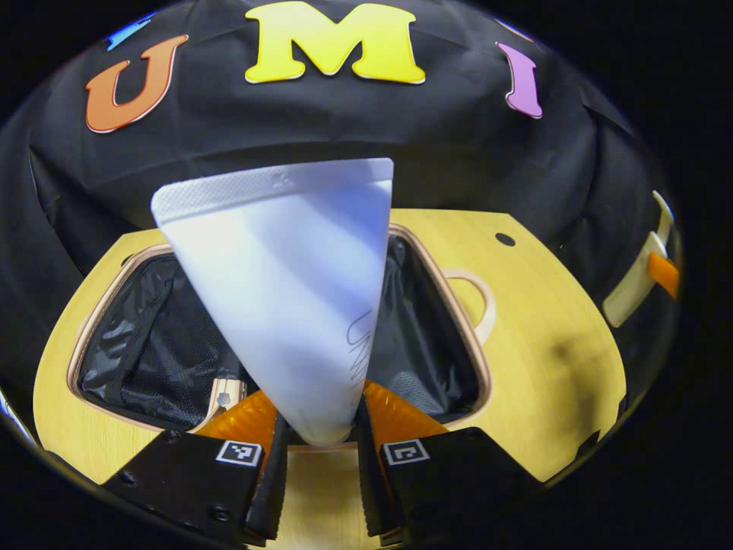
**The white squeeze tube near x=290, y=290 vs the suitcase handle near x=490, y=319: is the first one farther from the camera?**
no

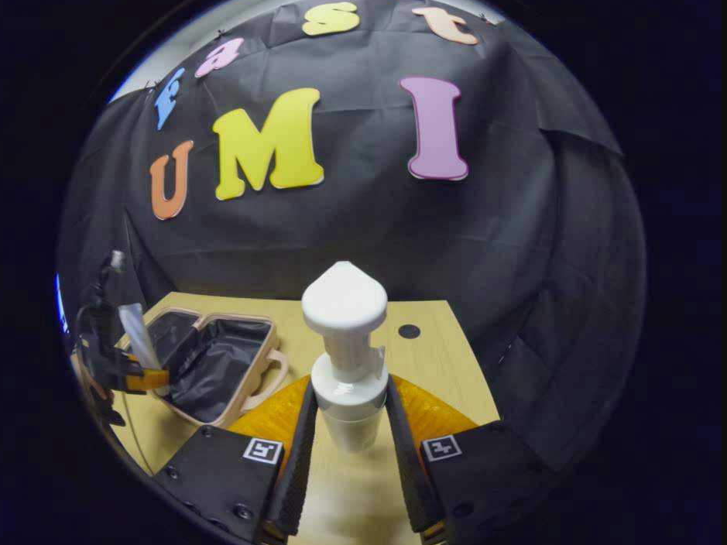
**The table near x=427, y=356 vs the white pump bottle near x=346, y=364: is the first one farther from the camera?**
yes

